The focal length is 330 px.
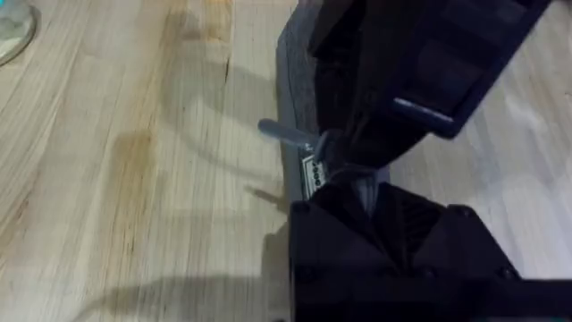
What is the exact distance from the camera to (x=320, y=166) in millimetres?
201

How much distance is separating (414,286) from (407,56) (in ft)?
0.237

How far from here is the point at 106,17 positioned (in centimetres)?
31.8

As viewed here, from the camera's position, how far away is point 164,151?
0.269 meters

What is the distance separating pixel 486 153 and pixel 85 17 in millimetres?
401

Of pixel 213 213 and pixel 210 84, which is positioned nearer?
pixel 213 213

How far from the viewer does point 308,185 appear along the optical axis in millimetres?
207

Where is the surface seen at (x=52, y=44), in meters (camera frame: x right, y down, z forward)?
(-0.213, -0.111, 0.300)

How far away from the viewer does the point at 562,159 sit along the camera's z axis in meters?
0.303

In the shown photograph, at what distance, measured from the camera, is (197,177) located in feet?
0.863

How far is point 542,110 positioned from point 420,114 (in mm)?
312

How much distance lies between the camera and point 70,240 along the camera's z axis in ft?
0.773

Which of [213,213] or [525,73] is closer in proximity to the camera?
[213,213]

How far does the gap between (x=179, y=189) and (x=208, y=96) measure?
0.090 metres

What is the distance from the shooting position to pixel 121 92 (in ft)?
0.942

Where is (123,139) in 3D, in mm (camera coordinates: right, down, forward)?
(-132, -20, 270)

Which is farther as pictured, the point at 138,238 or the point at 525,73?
the point at 525,73
